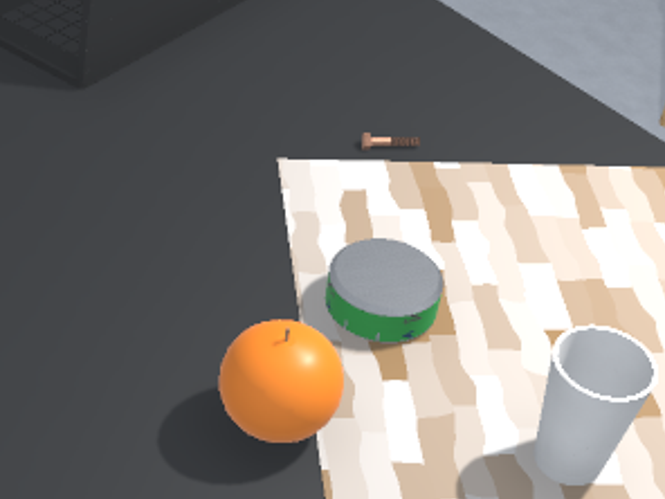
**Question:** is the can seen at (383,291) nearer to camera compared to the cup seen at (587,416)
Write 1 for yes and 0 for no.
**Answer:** 0

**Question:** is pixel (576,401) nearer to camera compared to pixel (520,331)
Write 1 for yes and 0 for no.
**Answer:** 1

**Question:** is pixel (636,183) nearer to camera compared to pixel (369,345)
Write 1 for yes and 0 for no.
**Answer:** 0

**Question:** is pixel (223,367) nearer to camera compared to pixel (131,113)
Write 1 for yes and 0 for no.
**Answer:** 1

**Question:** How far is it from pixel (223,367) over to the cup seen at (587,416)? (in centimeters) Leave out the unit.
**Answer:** 23.1

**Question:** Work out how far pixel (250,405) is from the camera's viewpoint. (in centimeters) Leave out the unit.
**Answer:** 74.1

